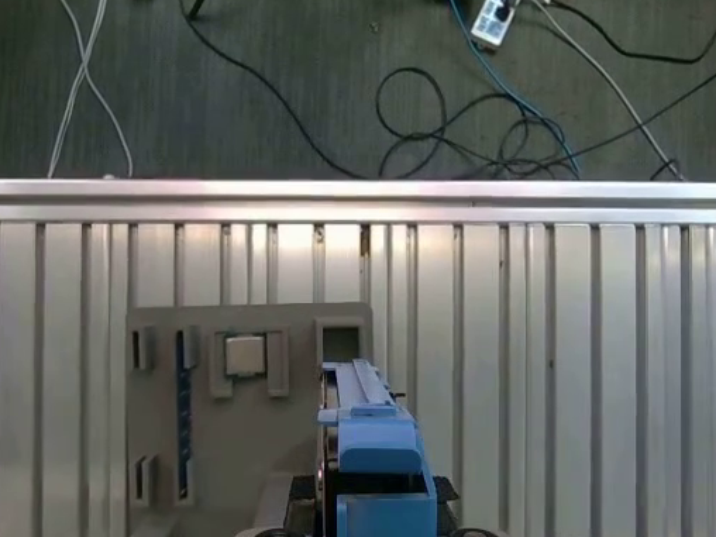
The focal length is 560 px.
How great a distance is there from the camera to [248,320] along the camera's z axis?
46.5cm

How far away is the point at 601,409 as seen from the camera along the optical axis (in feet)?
1.601

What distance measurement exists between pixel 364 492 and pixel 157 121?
1.350 meters

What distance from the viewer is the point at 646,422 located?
0.489 meters

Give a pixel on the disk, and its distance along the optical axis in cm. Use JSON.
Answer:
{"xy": [367, 437], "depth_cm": 12.8}

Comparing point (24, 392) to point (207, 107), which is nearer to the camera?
point (24, 392)

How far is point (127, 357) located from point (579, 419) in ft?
1.260

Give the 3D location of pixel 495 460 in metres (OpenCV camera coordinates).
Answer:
(0.118, 0.165, 0.480)

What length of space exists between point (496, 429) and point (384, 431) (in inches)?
15.09

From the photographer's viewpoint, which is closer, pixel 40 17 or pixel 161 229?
pixel 161 229

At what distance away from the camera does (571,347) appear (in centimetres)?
49.0

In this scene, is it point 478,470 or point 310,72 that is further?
point 310,72

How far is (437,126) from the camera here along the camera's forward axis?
1.360m

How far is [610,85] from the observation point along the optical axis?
4.568 feet

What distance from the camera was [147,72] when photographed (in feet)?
4.349

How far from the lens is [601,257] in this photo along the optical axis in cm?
49.6

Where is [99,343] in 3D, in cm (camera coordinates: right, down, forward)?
(-22.1, 6.4, 46.5)

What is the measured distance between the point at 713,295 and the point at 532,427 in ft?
0.648
